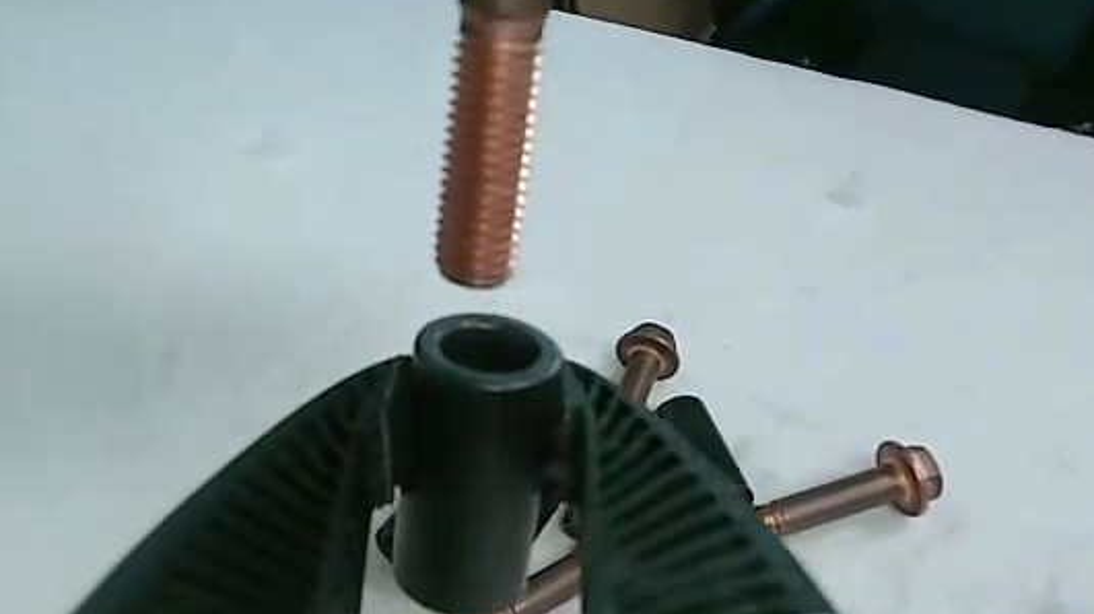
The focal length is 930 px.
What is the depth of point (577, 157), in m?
0.407
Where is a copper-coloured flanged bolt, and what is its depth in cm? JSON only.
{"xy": [907, 474], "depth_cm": 24.7}
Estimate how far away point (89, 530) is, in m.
0.258
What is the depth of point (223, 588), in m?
0.087
